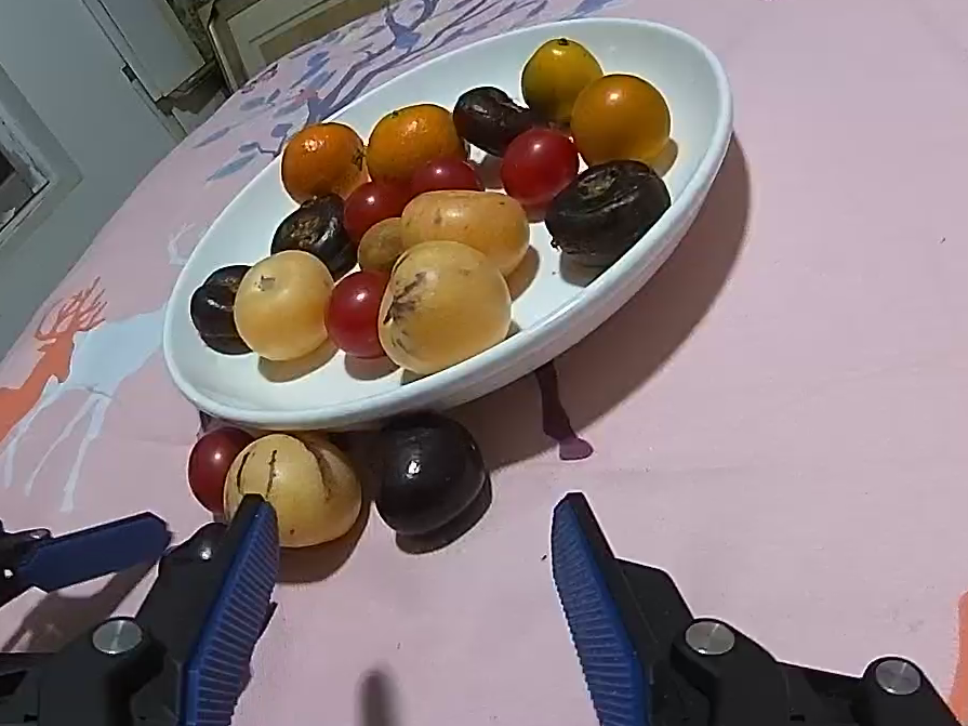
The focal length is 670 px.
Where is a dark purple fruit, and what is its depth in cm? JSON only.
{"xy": [614, 201], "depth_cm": 19.0}
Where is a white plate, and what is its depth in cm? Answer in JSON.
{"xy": [476, 65], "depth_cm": 34.7}
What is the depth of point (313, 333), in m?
0.246
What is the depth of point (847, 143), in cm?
20.5
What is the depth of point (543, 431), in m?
0.189
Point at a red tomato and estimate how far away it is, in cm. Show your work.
Location: (356, 300)
Edges: (353, 356), (358, 270)
Size in pixels = sqrt((358 - 353)^2 + (356 - 270)^2) = 86 px
True size: about 2.9 cm
Depth = focal length * true size / size in pixels = 670 * 2.9 / 86 = 22.6 cm
